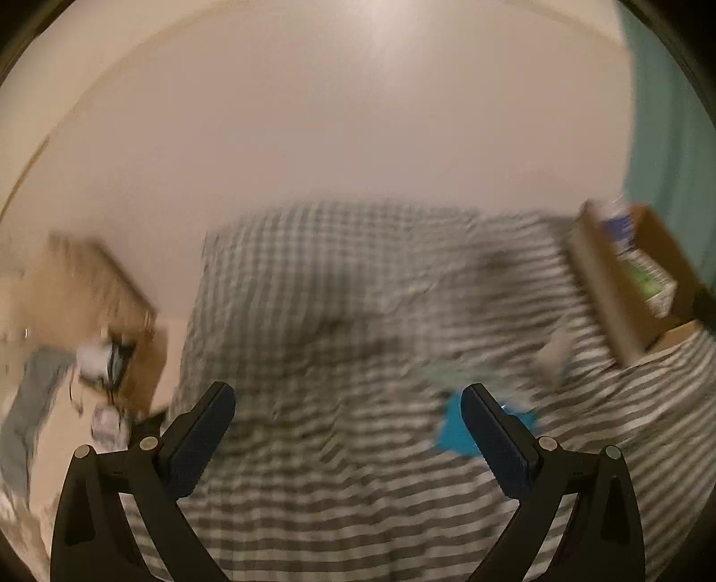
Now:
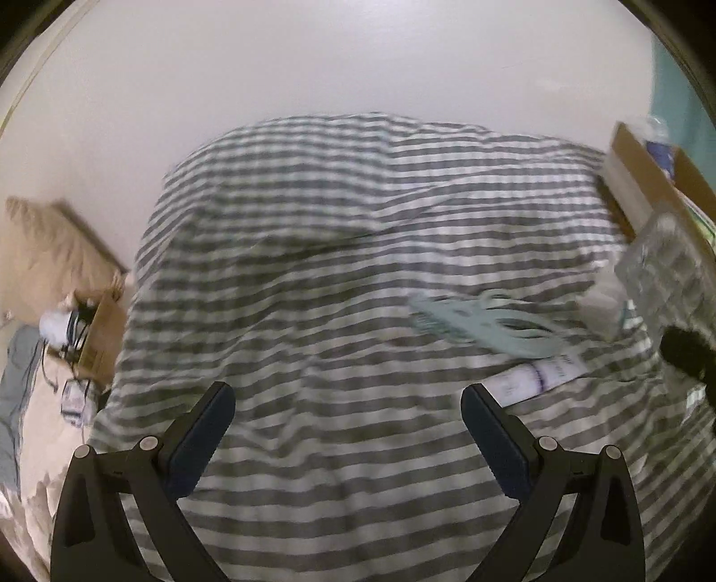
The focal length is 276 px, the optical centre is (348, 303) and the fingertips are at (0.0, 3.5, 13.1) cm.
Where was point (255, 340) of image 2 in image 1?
[298, 388]
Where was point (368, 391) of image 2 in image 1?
[377, 425]
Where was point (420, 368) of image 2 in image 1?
[412, 409]
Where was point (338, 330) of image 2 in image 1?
[357, 383]
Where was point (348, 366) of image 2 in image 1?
[363, 409]
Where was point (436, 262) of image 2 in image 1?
[427, 333]
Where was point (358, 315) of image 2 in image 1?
[371, 373]
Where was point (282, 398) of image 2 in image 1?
[322, 427]
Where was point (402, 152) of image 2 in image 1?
[407, 241]
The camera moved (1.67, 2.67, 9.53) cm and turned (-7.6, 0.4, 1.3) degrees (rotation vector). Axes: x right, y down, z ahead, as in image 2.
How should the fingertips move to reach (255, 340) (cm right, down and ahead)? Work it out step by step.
Same point in image 1: (298, 388)
Lens distortion: small
Without the rotation = (298, 388) rotated by (7.6, -0.4, -1.3) degrees = (299, 350)
Shift in x = 299 - 255 = 44 px
Pixels from centre = 299 - 348 = -49 px
Depth = (focal length × move right - pixels from centre × move ahead) / shift = (276 × 1.67 - (-49) × 9.53) / 44 = (460.92 - (-466.97)) / 44 = 927.89 / 44 = 21.1 cm
Right of the camera ≈ -7.4 cm
Down from the camera ≈ 3.0 cm
Offset = (right, down, depth) - fingertips = (-7.4, 3.0, 21.1) - (0.0, 3.5, 13.1) = (-7.4, -0.5, 8.0) cm
Is that point where the fingertips would close? no
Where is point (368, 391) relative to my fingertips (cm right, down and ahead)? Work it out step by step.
Same point in image 1: (377, 425)
Lens distortion: small
Without the rotation = (377, 425) rotated by (7.6, -0.4, -1.3) degrees = (376, 383)
Shift in x = 376 - 368 = 8 px, too small to triangulate
Estimated depth ≈ 16.5 cm
Right of the camera ≈ 1.3 cm
Down from the camera ≈ 5.5 cm
Offset = (right, down, depth) - fingertips = (1.3, 5.5, 16.5) - (0.0, 3.5, 13.1) = (1.3, 2.0, 3.4) cm
Is that point where the fingertips would close? no
